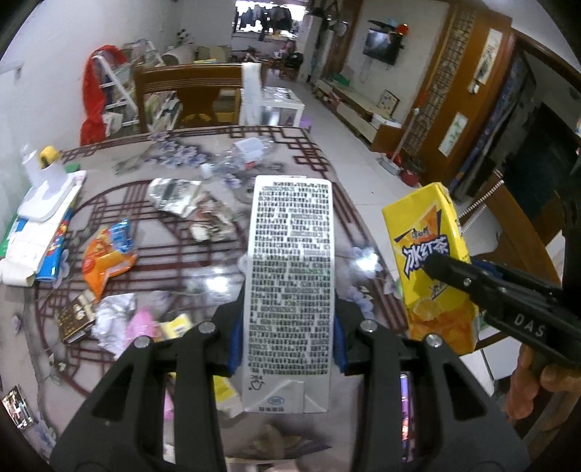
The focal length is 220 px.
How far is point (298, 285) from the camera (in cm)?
8.9
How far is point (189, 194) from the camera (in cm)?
36.7
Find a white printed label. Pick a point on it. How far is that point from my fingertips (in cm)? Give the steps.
Where the fingertips would meet: at (288, 286), depth: about 13.1 cm
White printed label: at (289, 295), depth: about 8.7 cm
Forward = object depth - fingertip depth = 8.7 - 13.1 = -4.4 cm
Right of the fingertips: about 0.1 cm
Down from the fingertips: about -0.7 cm
Straight-line distance = sqrt(forward^2 + right^2 + down^2) = sqrt((-4.4)^2 + 0.1^2 + (-0.7)^2) = 4.5 cm
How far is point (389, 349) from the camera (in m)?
0.063
